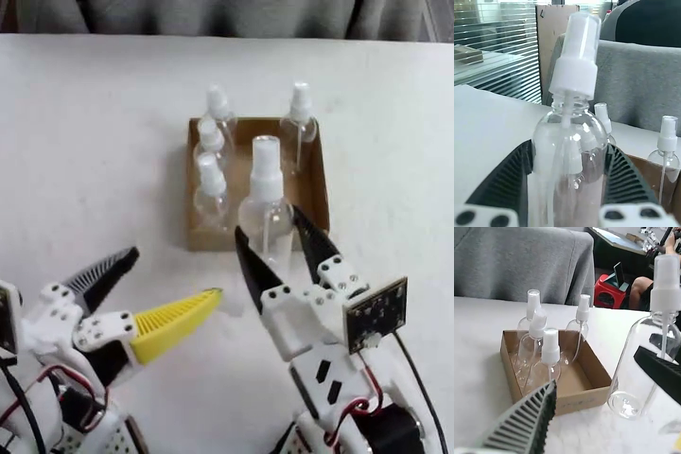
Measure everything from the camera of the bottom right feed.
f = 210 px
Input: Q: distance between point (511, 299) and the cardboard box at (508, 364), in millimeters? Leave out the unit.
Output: 278
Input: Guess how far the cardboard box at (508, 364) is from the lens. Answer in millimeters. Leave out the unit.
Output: 341
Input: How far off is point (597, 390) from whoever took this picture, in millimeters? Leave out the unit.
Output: 333
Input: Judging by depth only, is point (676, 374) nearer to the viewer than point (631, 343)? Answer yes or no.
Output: Yes.
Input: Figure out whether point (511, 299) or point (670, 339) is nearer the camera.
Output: point (670, 339)
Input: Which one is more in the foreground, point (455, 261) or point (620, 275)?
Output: point (455, 261)
